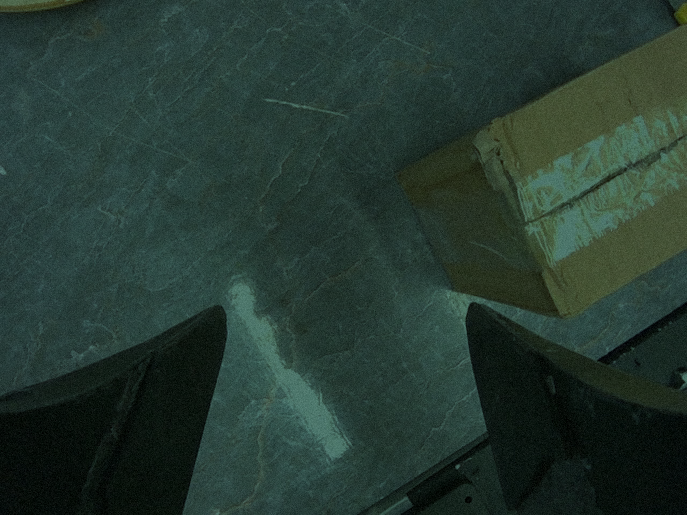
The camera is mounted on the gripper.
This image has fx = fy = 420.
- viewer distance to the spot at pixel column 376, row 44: 13.6 inches
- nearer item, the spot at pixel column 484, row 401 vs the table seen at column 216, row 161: the spot at pixel column 484, row 401
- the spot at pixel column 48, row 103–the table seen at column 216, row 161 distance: 5.1 inches
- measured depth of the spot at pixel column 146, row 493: 3.6 inches
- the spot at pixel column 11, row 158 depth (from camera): 12.2 inches
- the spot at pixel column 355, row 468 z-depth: 13.7 inches
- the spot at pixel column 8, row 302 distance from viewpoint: 12.3 inches
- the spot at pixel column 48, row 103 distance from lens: 12.3 inches
